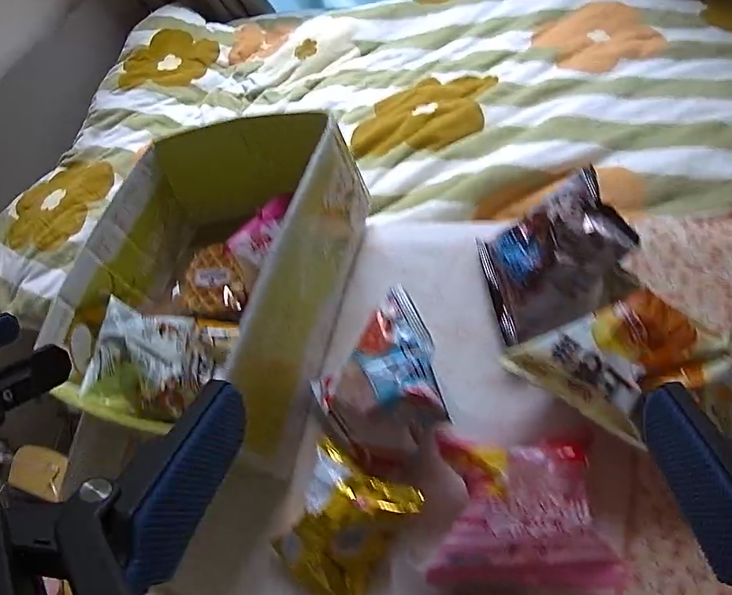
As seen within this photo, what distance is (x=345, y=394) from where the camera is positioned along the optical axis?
0.327 metres

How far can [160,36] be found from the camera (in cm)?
118.5

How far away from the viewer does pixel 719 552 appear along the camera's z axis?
2.66 inches

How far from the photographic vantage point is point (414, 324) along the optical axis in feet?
1.117

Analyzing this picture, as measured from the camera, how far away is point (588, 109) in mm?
704

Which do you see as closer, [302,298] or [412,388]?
[412,388]

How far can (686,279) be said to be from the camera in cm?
33.7

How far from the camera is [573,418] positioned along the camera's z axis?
0.319 m

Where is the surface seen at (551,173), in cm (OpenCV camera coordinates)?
(27.0, -18.0, 65.4)

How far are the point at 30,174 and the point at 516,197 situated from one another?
1246 millimetres

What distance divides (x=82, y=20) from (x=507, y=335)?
1571mm

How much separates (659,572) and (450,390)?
21.0cm

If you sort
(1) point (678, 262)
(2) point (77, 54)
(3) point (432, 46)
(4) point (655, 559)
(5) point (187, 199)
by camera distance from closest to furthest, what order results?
(4) point (655, 559) → (1) point (678, 262) → (5) point (187, 199) → (3) point (432, 46) → (2) point (77, 54)

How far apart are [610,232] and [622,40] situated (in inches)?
29.10

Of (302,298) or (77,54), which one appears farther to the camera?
(77,54)

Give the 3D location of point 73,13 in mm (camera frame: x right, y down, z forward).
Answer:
(-970, -839, 1125)

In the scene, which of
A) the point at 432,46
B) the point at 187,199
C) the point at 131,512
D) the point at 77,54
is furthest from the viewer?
the point at 77,54

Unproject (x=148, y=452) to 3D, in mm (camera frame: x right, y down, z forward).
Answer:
(-49, 35, 96)

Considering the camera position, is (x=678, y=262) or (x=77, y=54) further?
(x=77, y=54)

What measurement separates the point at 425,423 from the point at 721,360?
19.4 cm

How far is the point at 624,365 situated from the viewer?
0.264m

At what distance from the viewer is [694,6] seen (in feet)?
2.498

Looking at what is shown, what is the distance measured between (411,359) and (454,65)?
2.568 ft
